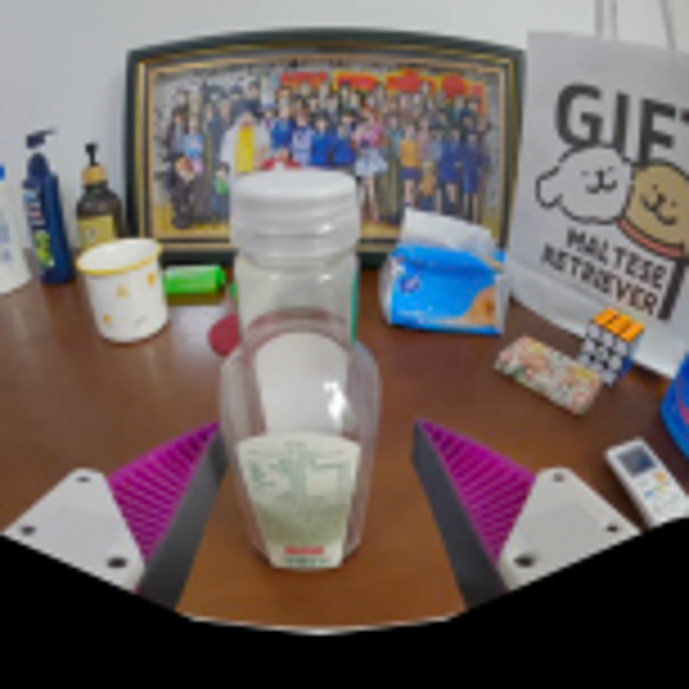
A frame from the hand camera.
Prompt: does pixel x=407, y=195 exceed 1 m in distance from the camera
Format: JSON
Response: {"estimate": false}

Prompt: Estimate the camera's range to pixel x=191, y=367. (in m) Format: JSON
Response: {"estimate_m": 0.356}

Prompt: Depth-wise, pixel x=312, y=380 or pixel x=245, y=542: which comes first? Format: JSON
Response: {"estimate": "pixel x=312, y=380"}

Prompt: Identify the one closer to the camera: pixel x=587, y=65 or pixel x=33, y=209. Format: JSON
Response: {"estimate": "pixel x=587, y=65"}

Prompt: Between pixel x=407, y=195 and pixel x=245, y=542, what's the distance? (in m) Format: JSON
Response: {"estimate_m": 0.473}

Prompt: what depth is pixel x=186, y=321 at
(in m) Format: JSON
Response: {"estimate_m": 0.420}

Prompt: How far is pixel x=312, y=380 located from pixel x=33, y=209? (in m) Format: JSON
Response: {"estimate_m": 0.551}

